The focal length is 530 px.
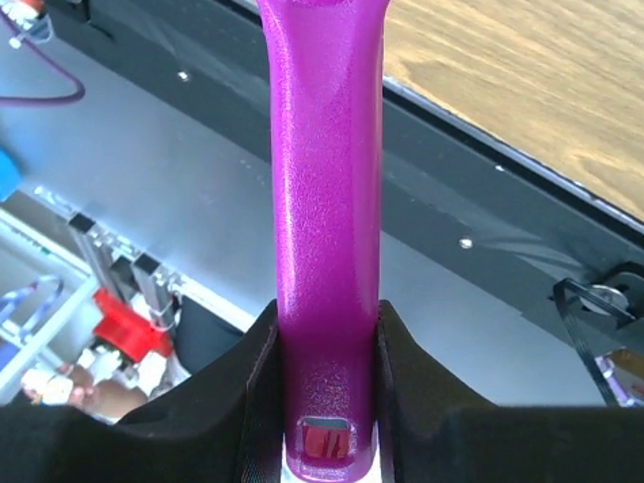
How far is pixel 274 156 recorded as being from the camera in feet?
0.364

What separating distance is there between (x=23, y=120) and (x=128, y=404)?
2.091 ft

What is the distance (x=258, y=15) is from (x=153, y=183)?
309mm

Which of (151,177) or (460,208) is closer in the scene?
(460,208)

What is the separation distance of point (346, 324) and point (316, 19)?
6.3 centimetres

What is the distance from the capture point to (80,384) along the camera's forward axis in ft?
2.954

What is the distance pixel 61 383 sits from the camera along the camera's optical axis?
0.854 meters

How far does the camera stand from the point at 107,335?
1.047 metres

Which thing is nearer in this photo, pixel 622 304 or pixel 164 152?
pixel 622 304

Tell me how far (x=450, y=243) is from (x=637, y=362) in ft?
0.527

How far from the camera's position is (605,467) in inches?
1.21

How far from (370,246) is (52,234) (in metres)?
2.424

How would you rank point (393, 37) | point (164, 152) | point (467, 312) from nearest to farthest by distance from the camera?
point (393, 37) < point (467, 312) < point (164, 152)

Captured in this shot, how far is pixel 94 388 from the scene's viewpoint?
93.1 centimetres

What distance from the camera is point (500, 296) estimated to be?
408mm

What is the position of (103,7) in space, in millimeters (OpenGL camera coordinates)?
(-159, 171, -395)

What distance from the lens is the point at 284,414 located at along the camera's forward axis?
0.121 metres

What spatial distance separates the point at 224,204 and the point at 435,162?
0.262 metres

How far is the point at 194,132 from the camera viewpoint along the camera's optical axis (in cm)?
46.2

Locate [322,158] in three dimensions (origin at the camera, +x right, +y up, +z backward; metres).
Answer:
(0.000, 0.017, -0.107)

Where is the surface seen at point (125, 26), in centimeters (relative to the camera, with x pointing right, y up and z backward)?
(-14.4, 15.8, -39.8)

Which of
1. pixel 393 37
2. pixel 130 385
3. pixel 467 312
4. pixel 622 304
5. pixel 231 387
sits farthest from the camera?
pixel 130 385

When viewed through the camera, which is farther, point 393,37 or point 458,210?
point 458,210
